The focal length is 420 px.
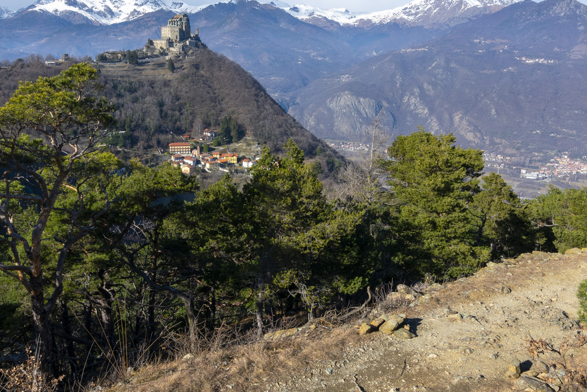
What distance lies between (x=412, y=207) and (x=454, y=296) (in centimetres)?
781

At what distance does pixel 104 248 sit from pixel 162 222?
170 centimetres

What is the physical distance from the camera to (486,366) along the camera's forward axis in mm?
6583

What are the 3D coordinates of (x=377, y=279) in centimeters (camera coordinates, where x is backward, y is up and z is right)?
(-1686, -327, 336)

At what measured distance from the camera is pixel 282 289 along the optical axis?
41.7 ft

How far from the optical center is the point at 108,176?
441 inches

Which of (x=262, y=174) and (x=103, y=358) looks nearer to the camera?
(x=103, y=358)

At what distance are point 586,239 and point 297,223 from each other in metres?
14.1

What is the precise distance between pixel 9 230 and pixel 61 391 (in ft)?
10.4

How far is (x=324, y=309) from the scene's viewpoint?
13.4 metres

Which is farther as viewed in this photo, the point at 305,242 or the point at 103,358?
the point at 305,242

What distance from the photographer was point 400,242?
54.4ft

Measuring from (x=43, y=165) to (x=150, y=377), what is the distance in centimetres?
498

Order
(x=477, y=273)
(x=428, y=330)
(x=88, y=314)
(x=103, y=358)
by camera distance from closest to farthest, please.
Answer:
1. (x=428, y=330)
2. (x=103, y=358)
3. (x=477, y=273)
4. (x=88, y=314)

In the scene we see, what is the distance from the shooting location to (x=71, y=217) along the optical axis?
1002 cm

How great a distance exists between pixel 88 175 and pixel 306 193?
18.0ft

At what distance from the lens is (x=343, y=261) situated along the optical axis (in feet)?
40.3

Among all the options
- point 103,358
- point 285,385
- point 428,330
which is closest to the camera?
point 285,385

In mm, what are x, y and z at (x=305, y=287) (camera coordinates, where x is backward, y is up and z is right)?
(-11903, -2504, 335)

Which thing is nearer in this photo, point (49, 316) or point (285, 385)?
point (285, 385)

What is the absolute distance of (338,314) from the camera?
9.29m

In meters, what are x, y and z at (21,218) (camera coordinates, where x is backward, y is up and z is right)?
(-11.15, -0.54, -7.08)

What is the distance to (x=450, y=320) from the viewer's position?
320 inches
